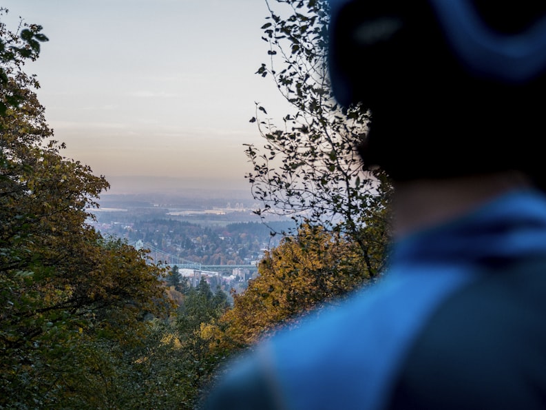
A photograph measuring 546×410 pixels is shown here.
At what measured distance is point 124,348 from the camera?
912 inches

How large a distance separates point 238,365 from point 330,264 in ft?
22.8

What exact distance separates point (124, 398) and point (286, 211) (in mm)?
13388

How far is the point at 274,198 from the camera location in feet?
22.7

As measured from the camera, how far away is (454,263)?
60cm

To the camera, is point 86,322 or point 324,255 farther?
point 86,322

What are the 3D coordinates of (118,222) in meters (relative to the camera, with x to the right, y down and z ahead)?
(-21.60, 2.51, 69.68)

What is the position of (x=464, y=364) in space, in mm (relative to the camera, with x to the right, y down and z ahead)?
(201, 168, 542)

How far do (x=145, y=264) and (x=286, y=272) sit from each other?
1042cm

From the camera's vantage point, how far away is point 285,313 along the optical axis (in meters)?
8.25

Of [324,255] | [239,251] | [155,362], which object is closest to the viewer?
[324,255]

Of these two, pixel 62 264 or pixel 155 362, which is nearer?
pixel 62 264

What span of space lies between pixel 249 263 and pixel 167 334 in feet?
75.4

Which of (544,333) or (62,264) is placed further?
(62,264)

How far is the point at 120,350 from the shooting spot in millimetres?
19547

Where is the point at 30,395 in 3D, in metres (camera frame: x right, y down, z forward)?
(-3.47, 2.73, 7.06)

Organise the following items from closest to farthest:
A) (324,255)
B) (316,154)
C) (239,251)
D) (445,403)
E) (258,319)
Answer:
(445,403)
(316,154)
(324,255)
(258,319)
(239,251)

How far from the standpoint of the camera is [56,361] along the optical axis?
8865mm

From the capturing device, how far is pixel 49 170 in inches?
511

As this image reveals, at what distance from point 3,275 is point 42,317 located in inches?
37.3

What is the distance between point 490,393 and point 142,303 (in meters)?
16.6

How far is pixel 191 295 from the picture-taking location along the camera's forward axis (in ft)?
210

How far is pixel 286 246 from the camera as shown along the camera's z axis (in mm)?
7636
